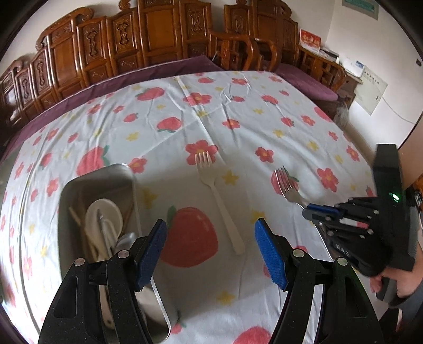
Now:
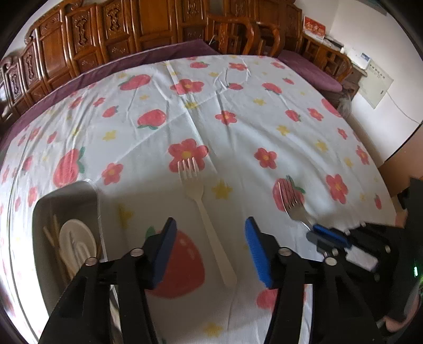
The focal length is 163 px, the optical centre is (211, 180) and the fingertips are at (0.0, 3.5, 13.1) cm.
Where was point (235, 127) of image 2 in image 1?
[239, 131]
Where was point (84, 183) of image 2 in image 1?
[117, 167]
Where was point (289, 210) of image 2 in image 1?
[286, 194]
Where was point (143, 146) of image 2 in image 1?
[164, 145]
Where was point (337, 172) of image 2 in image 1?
[327, 166]
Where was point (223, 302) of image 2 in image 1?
[234, 270]
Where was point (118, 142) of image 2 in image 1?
[141, 142]
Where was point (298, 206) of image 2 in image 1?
[293, 191]
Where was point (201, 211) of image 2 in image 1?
[214, 193]
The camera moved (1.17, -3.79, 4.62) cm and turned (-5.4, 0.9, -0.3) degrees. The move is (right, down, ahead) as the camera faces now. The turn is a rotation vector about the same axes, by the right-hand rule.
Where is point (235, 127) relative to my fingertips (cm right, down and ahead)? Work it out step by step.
In image 1: (239, 131)
Lens distortion: small
With the camera's turn undone = (239, 131) rotated by (5.4, -0.9, 0.3) degrees = (238, 114)
Shift in y = 114 - 127 = -13 px
Pixels from centre = 114 - 180 = -66 px
Depth = (focal length × move down - pixels from centre × move ahead) / shift = (163 × (-3.79) - (-66) × 4.62) / (-13) = (-617.77 - (-304.92)) / (-13) = -312.85 / (-13) = 24.1 cm
Right of the camera ≈ 3.8 cm
Down from the camera ≈ -8.2 cm
From the fingertips = (right, down, depth) - fingertips = (3.8, -8.2, 24.1) - (0.0, 3.5, 13.1) = (3.8, -11.7, 11.0) cm
If I closed now, would that point be between the fingertips? no
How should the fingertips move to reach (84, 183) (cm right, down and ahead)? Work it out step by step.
In image 1: (117, 167)
Lens distortion: too large to triangulate
Depth by eye ≈ 13.0 cm
Right of the camera ≈ -12.9 cm
Down from the camera ≈ 0.4 cm
From the fingertips = (right, down, depth) - fingertips = (-12.9, 0.4, 13.0) - (0.0, 3.5, 13.1) = (-12.9, -3.1, -0.1) cm
If I closed now, would that point be between the fingertips? no
